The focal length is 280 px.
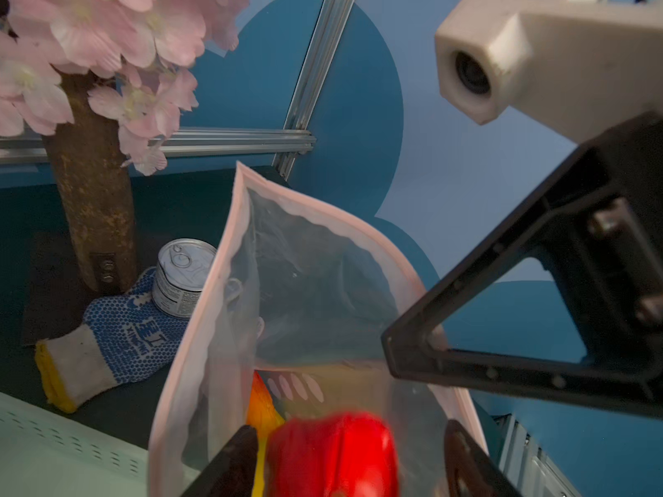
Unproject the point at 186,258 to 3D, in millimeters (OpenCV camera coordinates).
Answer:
(-166, 12, 334)

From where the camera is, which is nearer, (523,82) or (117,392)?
(523,82)

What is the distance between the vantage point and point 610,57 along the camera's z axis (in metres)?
0.072

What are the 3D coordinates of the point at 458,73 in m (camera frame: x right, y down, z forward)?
(0.048, -0.061, 0.106)

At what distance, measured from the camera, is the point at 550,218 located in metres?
0.069

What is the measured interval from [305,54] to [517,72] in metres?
0.520

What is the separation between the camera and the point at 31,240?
337mm

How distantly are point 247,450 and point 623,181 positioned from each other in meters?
0.116

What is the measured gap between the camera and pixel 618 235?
61mm

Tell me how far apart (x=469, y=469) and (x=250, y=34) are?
546mm

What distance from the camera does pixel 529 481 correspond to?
0.419 metres

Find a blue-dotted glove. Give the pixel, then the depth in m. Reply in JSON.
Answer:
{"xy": [117, 340], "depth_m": 0.306}

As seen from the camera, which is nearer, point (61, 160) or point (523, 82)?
point (523, 82)

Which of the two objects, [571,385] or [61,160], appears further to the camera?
[61,160]

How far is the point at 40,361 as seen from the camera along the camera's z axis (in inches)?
10.65

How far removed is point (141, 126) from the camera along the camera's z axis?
7.36 inches

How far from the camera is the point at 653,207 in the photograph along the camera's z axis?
5.6 cm

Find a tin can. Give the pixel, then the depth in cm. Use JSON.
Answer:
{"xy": [186, 276], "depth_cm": 32.0}

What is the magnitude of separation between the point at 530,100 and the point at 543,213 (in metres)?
0.051
